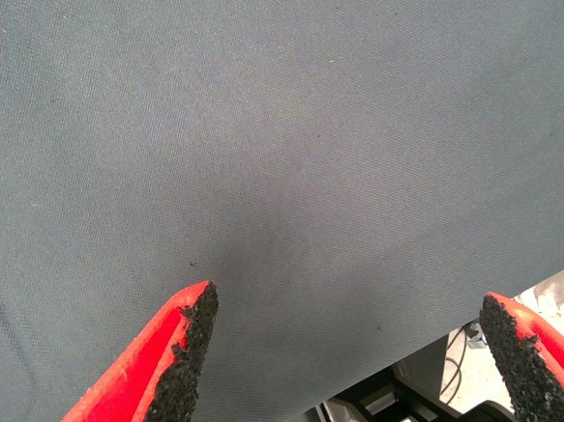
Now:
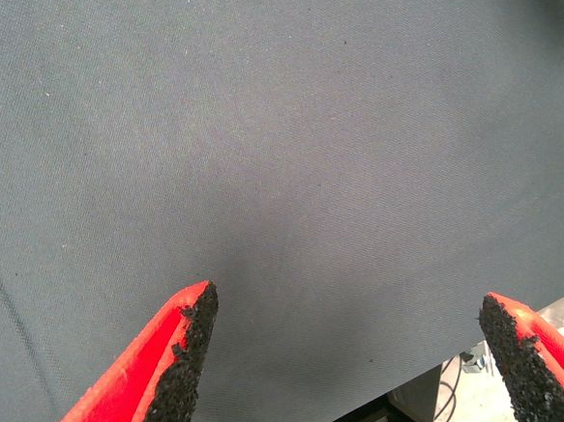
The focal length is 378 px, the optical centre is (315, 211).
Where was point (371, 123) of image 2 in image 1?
[374, 66]
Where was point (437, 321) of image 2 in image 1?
[450, 284]
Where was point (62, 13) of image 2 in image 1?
out of view
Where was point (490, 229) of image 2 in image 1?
[506, 185]
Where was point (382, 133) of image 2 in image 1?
[387, 78]
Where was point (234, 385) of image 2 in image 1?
[232, 356]
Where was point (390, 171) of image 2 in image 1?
[396, 120]
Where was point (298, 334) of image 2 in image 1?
[300, 300]
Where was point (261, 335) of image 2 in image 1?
[260, 302]
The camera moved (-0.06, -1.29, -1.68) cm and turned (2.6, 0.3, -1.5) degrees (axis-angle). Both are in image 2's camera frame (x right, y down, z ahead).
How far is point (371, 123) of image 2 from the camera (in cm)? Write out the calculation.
Match in image 1: (374, 66)
Lens distortion: small
With the camera's turn undone = (374, 66) rotated by (-2.6, -0.3, 1.5) degrees = (375, 87)
Parallax in y = 87 - 123 = -36 px
Pixels from centre = 87 - 211 = -124 px
Depth = (focal length * move down - pixels from centre * move ahead) / parallax = (378 * (-1.29) - (-124) * (-1.68)) / (-36) = (-487.62 - 208.32) / (-36) = -695.94 / (-36) = 19.3 cm
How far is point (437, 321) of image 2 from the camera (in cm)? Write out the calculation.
Match in image 1: (450, 284)
Lens distortion: small
With the camera's turn undone = (450, 284) rotated by (-2.6, -0.3, 1.5) degrees = (447, 305)
Parallax in y = 305 - 321 = -16 px
Pixels from centre = 305 - 211 = 94 px
Depth = (focal length * move down - pixels from centre * move ahead) / parallax = (378 * (-1.29) - 94 * (-1.68)) / (-16) = (-487.62 - (-157.92)) / (-16) = -329.7 / (-16) = 20.6 cm
